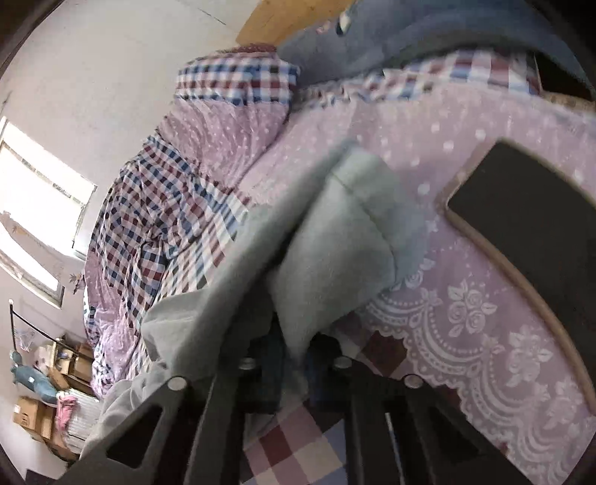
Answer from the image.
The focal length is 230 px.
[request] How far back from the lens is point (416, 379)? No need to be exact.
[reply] About 0.06 metres from the camera.
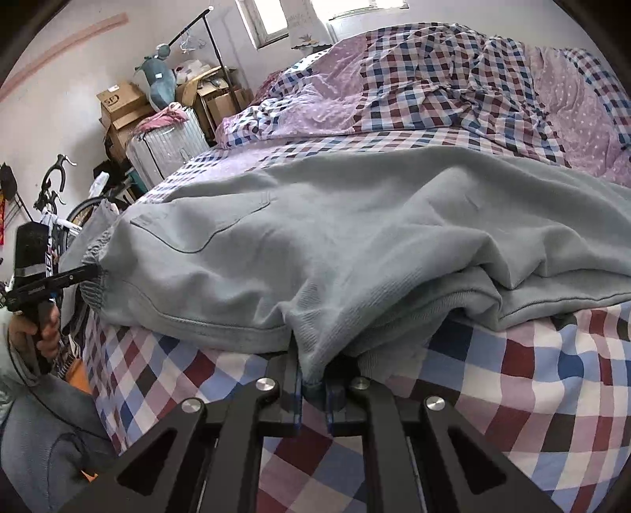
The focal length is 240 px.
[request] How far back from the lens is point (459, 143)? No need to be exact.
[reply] About 0.35 metres from the camera.
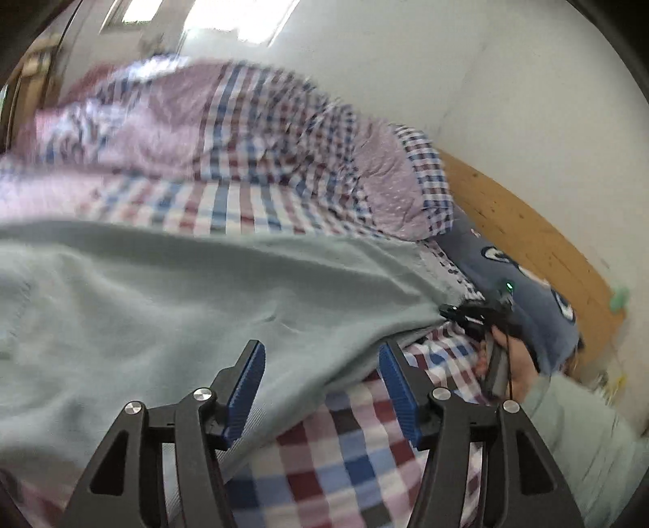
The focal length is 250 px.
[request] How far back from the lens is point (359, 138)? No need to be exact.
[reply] About 0.85 metres from the camera.
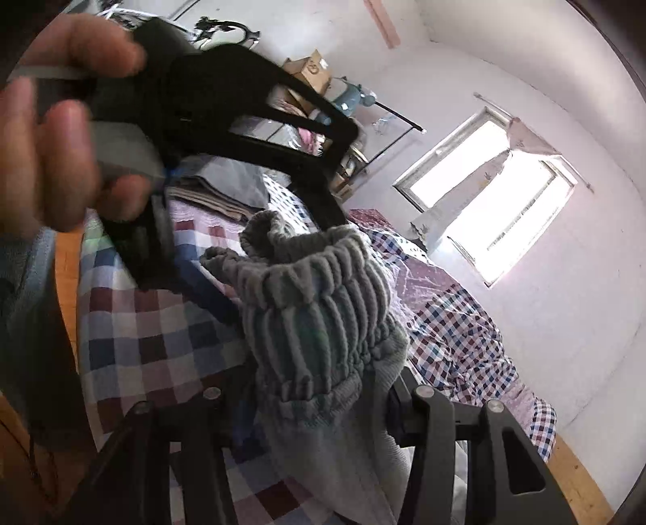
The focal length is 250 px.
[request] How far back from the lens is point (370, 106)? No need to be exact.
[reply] About 1.53 metres from the camera.
